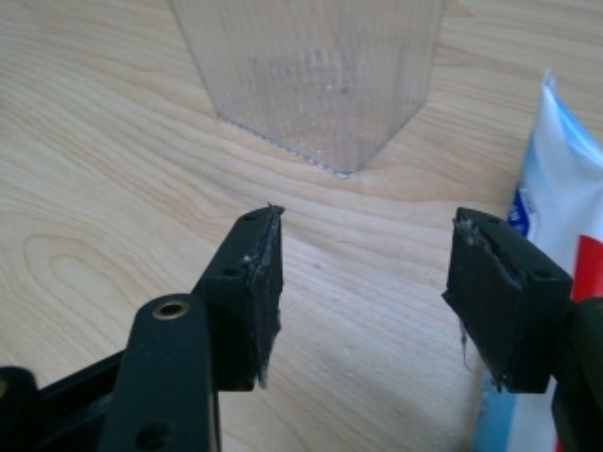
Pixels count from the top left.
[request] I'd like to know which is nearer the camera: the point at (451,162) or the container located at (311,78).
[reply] the container located at (311,78)
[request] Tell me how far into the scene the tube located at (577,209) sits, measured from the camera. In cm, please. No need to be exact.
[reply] 13 cm
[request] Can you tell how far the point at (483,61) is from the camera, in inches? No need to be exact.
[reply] 10 in
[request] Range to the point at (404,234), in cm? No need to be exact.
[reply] 18 cm
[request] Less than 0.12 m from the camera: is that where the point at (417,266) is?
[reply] no
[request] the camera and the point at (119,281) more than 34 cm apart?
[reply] no
